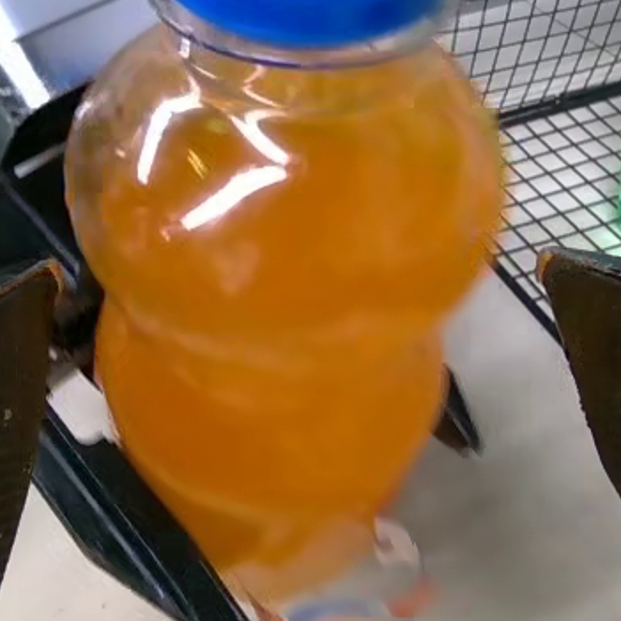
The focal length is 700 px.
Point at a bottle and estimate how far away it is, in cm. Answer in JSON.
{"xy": [285, 191], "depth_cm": 7.5}
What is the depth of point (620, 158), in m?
0.316
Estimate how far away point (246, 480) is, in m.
0.102
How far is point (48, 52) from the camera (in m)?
0.094
